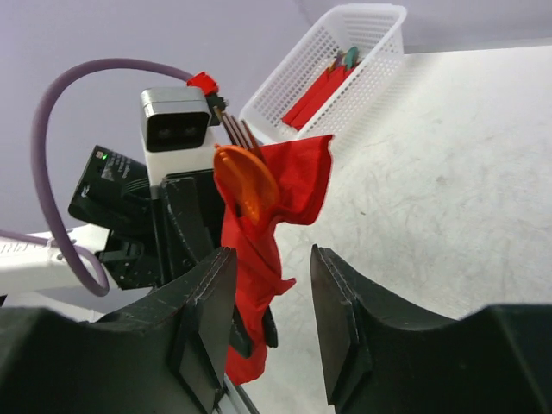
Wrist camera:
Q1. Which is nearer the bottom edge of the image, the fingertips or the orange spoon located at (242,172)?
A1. The fingertips are closer to the bottom edge than the orange spoon located at (242,172).

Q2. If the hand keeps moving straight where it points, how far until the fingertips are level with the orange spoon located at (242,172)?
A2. 3.2 cm in the pointing direction.

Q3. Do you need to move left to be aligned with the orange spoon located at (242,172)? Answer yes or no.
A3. yes

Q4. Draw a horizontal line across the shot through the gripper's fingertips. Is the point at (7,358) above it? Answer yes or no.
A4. No.

